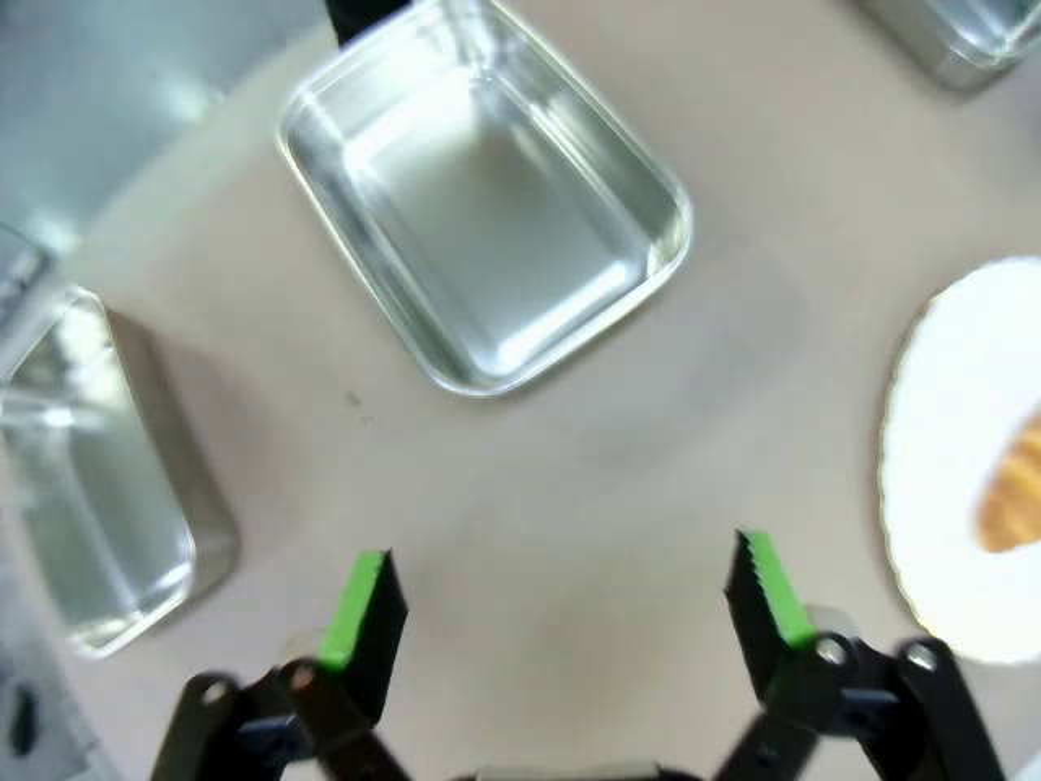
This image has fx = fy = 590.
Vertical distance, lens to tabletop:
10.9 inches.
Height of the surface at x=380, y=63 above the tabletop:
1.6 inches.
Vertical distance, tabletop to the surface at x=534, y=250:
0.0 inches.
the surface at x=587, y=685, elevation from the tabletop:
0.0 inches.
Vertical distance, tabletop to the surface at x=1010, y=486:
1.0 inches.
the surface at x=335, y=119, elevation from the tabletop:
1.2 inches.
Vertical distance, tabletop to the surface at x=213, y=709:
7.8 inches.
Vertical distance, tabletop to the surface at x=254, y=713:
7.5 inches.
